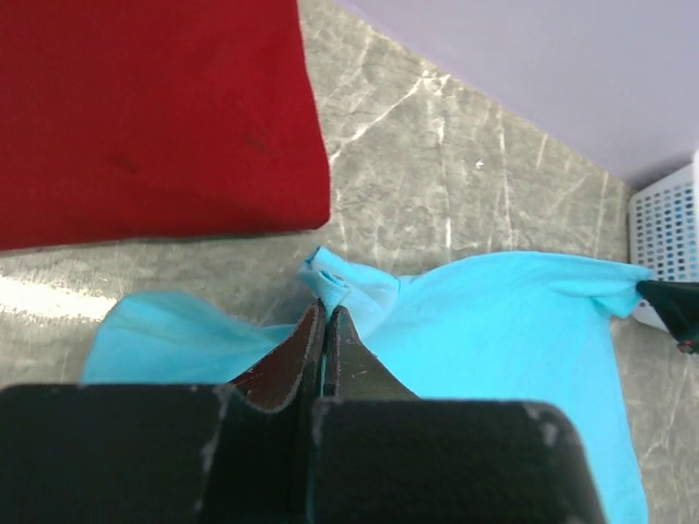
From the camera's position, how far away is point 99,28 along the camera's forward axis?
256mm

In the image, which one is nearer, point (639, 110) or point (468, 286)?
point (468, 286)

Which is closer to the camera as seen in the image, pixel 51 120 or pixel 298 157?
pixel 51 120

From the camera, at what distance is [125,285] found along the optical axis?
27.2 cm

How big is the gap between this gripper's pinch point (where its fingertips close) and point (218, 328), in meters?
0.170

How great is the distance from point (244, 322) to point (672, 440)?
67.3 cm

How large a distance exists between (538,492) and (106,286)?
0.289 m

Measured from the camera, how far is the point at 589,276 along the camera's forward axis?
0.512m

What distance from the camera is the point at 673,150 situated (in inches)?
22.66

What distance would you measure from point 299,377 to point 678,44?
1.705ft

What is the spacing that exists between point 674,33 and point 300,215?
1.301 ft

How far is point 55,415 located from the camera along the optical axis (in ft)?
0.107

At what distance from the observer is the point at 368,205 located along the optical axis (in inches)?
15.18

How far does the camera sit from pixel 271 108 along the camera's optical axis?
303mm

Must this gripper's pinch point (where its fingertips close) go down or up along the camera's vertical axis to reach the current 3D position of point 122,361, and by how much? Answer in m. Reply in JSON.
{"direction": "down", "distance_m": 0.042}

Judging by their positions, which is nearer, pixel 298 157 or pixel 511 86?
pixel 298 157

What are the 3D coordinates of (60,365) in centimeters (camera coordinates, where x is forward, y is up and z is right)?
(24.8, -5.9, -16.9)

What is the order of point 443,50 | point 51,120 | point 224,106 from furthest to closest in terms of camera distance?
point 443,50 → point 224,106 → point 51,120

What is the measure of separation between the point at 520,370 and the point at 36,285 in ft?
1.420

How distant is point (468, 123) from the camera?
0.476 meters

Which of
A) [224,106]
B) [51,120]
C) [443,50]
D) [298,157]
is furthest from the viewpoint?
[443,50]

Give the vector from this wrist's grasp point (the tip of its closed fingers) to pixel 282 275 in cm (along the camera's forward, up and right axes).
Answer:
(18.2, 0.9, -4.5)

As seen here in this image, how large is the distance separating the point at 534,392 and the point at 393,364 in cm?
19.9

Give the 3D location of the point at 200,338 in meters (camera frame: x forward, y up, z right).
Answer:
(0.289, -0.050, -0.100)

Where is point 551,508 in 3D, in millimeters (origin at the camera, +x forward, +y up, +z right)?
(28, -16, 14)

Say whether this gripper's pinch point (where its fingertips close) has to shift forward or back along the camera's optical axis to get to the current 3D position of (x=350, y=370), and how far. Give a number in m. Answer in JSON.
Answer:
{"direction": "back", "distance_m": 0.061}

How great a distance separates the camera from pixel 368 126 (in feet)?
1.308
